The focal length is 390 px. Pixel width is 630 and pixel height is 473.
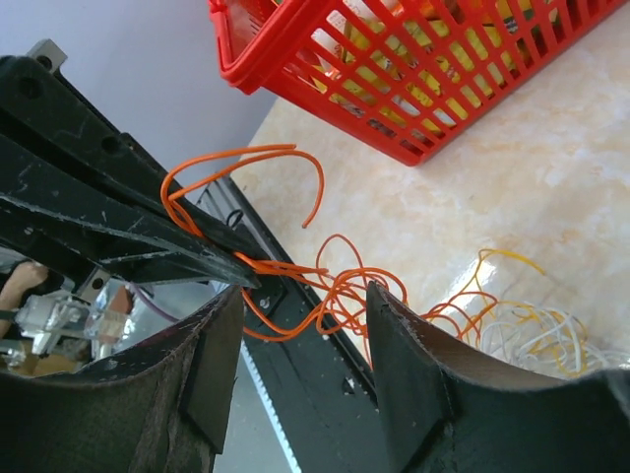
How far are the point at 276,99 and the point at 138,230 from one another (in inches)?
27.65

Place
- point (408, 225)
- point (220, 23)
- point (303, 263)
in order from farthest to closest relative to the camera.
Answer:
point (303, 263)
point (408, 225)
point (220, 23)

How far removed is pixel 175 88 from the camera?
0.702 metres

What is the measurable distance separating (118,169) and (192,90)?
0.633 m

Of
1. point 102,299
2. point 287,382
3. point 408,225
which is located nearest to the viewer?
point 408,225

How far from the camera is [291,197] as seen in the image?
59.9cm

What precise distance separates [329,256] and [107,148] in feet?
1.180

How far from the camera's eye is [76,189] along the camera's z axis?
5.78 inches

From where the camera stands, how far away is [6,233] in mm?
156

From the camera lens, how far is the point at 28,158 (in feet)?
0.457

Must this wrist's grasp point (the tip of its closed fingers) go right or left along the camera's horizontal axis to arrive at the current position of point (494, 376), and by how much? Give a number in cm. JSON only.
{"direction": "right", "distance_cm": 3.5}

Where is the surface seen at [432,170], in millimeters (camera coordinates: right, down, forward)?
(130, -76, 424)

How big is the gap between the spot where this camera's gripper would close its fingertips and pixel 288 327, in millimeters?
365

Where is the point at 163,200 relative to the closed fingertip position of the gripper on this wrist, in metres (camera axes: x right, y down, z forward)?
(-0.057, -0.036, 0.006)

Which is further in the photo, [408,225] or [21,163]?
[408,225]

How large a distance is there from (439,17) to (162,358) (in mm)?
317

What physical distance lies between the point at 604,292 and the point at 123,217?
31.6cm

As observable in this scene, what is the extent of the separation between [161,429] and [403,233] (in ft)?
1.253

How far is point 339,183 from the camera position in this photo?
20.84 inches

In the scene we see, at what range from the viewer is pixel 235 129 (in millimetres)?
793

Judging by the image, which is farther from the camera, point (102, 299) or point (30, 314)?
point (102, 299)

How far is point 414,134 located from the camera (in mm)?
394

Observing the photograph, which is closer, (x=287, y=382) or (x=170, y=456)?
(x=170, y=456)

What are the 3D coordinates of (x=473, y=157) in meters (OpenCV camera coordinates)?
(0.162, -0.084, 0.392)

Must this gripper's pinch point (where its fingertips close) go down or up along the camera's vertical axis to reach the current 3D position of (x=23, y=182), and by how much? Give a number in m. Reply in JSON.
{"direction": "up", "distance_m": 0.041}

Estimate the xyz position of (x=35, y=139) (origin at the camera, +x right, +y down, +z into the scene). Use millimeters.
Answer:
(-105, -38, 144)

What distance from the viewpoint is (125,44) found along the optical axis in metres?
0.635
